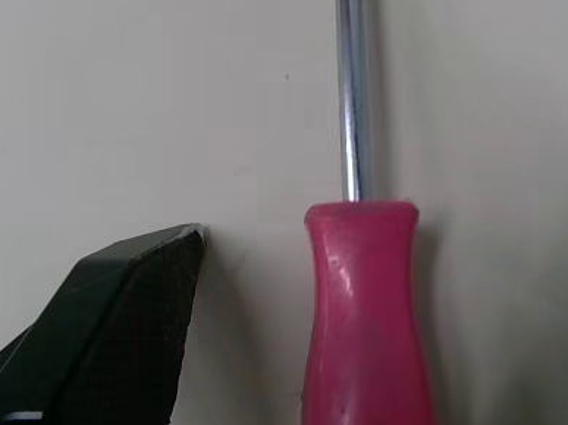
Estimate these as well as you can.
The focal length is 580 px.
range the pink-handled nut driver seen at (373, 392) to point (429, 232): 3.1 cm
measured depth of the pink-handled nut driver seen at (373, 392): 8.4 cm
depth reading for point (395, 412): 8.4 cm
distance from camera to point (427, 85): 10.6 cm
point (429, 232) camera distance: 10.1 cm
point (477, 380) z distance from camera: 9.5 cm
depth to point (250, 66): 11.0 cm
